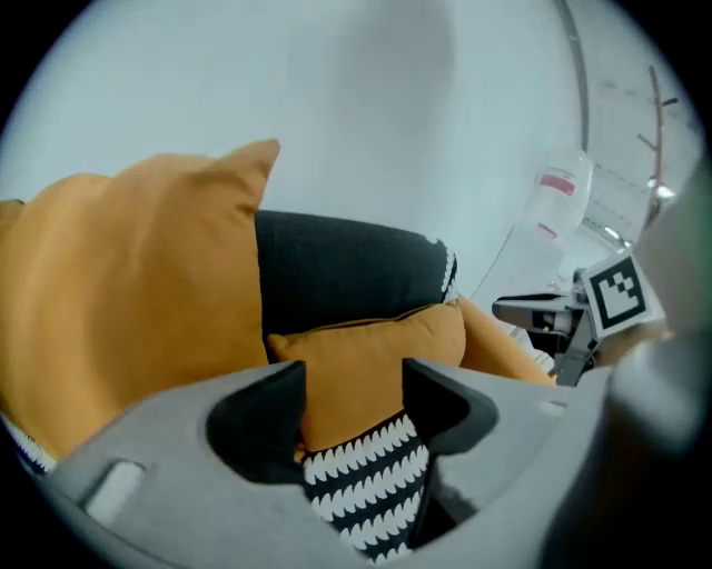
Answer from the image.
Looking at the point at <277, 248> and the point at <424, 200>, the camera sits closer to the point at <277, 248>.
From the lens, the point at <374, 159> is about 22.4 cm away.
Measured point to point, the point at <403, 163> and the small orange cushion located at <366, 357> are 30.4 cm apart.
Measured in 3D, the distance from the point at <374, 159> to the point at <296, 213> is 14.5 cm.
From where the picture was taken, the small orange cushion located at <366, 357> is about 18.8 cm away.
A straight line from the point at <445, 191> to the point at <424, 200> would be 6.7 cm long.
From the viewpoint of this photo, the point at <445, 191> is 32.1 cm away.
